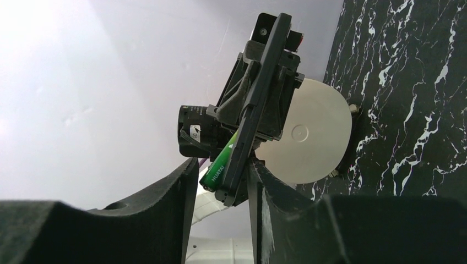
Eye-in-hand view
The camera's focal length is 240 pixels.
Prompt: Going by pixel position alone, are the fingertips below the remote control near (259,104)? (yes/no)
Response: yes

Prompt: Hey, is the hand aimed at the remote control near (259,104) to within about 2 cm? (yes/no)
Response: no

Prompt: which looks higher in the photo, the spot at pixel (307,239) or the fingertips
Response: the fingertips

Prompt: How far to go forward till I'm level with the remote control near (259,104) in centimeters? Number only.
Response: 2.4

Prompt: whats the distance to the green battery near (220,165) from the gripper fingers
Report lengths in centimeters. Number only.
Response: 1.4

